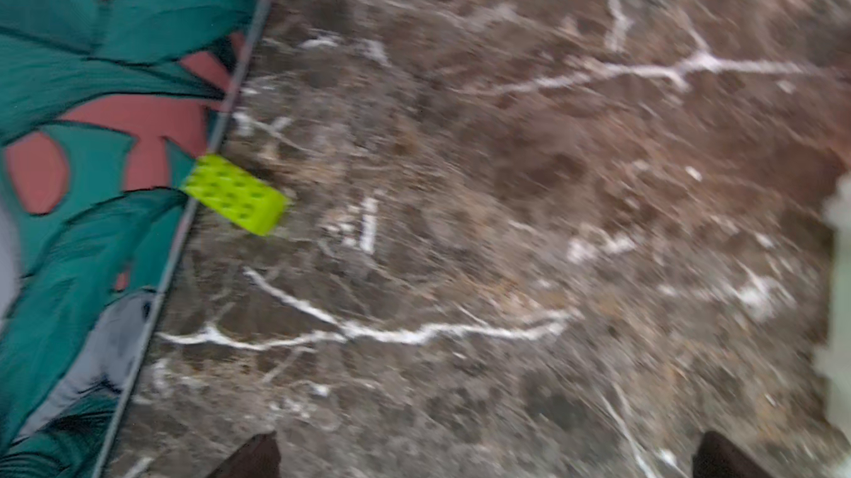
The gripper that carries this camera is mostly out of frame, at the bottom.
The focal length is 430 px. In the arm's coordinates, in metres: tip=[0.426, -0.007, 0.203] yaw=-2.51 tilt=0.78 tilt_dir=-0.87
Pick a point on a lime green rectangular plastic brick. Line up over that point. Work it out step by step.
Lime green rectangular plastic brick: at (218, 183)
Going straight down, the gripper lands at: (499, 393)
Offset right in the image ≈ -0.198 m
Offset up in the image ≈ 0.135 m
Image right, in the arm's axes = (cos(yaw), sin(yaw)) = (cos(-2.51), sin(-2.51)) = (-0.807, -0.590)
Image up, in the arm's axes = (-sin(yaw), cos(yaw)) = (0.590, -0.807)
Move = offset right × image right + offset up × image up = -0.198 × (-0.807, -0.590) + 0.135 × (0.590, -0.807) = (0.239, 0.008) m
New position = tip + move = (0.426, -0.007) + (0.239, 0.008) = (0.665, 0.001) m
Length of the move = √(0.239² + 0.008²) = 0.239 m
Lined up before moving (within 0.02 m)? 0.239 ≥ 0.02, so no
